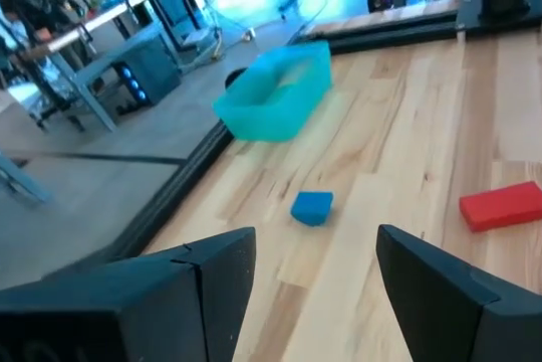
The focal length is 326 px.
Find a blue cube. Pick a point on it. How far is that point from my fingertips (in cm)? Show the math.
Where the fingertips would meet: pixel (315, 241), depth ≈ 11.0 cm
Blue cube: pixel (311, 207), depth ≈ 33.2 cm
Ahead = object depth - fingertip depth = 33.2 - 11.0 = 22.2 cm
Right of the fingertips ≈ 1.7 cm
Down from the fingertips ≈ 0.4 cm
Distance = √(ahead² + right² + down²) = √(22.2² + 1.7² + 0.4²) = 22.3 cm
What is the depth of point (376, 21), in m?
0.656
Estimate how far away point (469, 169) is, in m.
0.326
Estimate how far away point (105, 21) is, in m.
3.385
